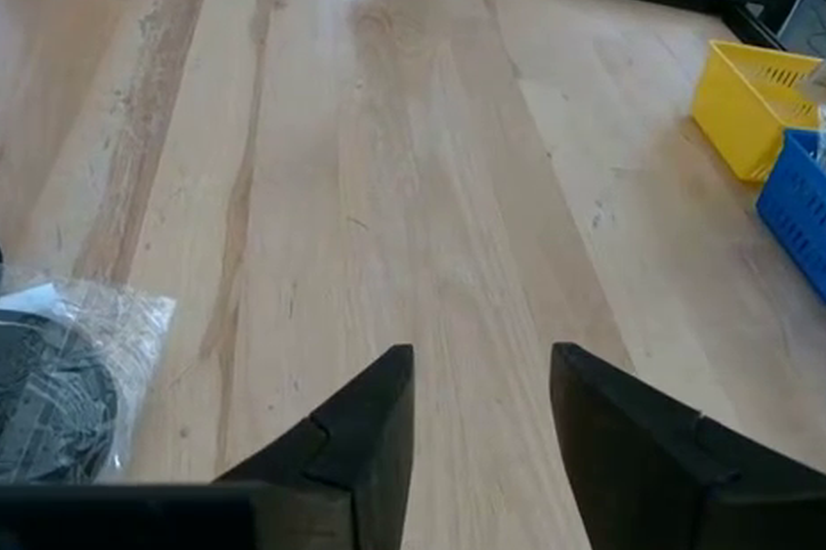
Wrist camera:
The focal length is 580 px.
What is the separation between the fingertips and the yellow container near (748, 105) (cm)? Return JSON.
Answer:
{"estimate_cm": 38.8}
